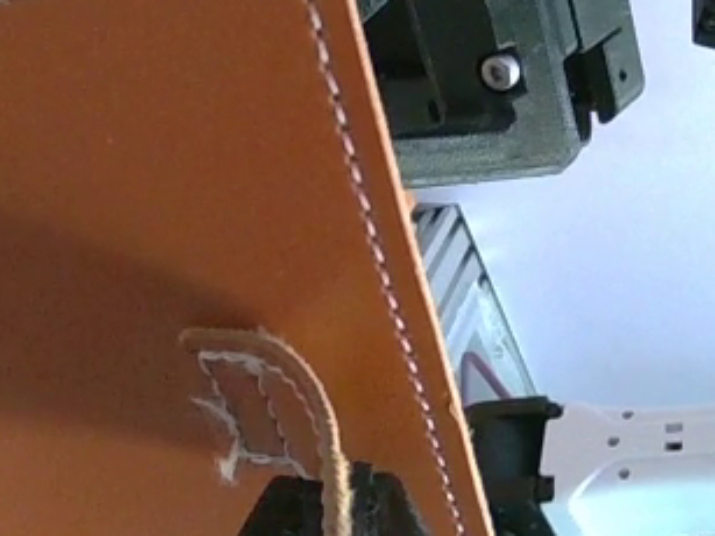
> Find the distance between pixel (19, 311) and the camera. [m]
0.092
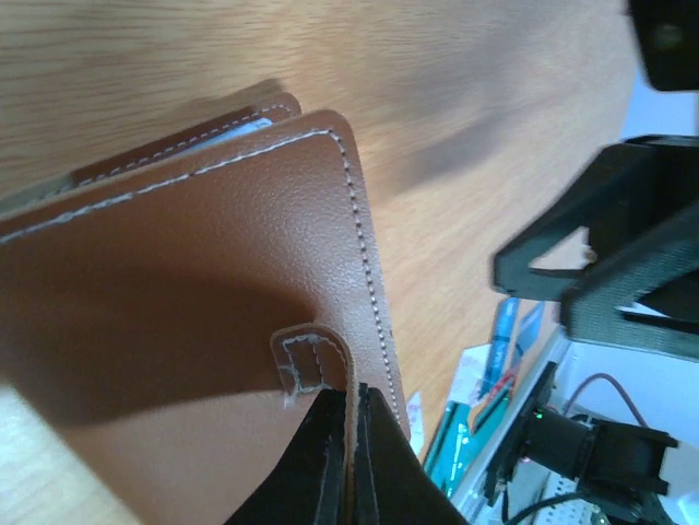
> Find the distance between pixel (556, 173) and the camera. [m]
0.346
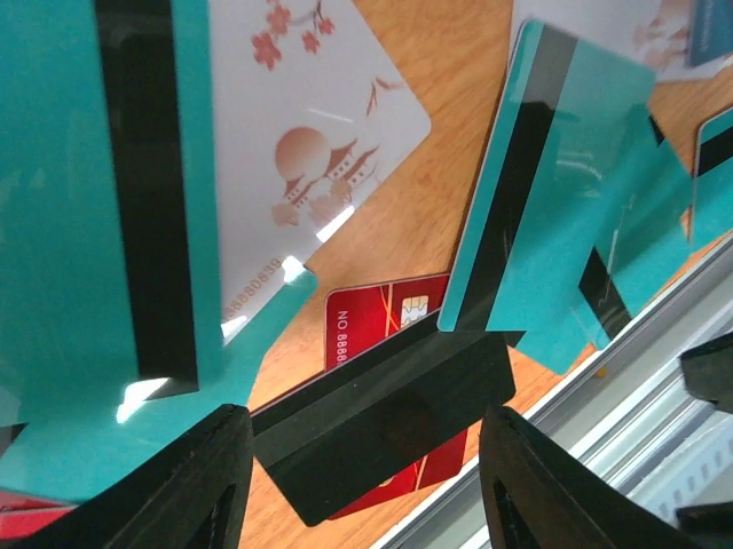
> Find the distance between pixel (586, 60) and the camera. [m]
0.121
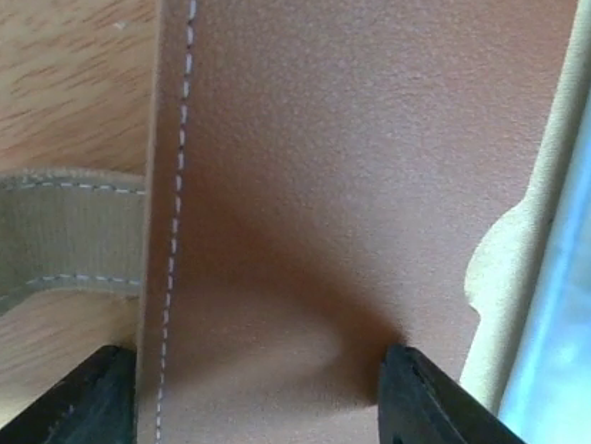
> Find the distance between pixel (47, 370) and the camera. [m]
0.095
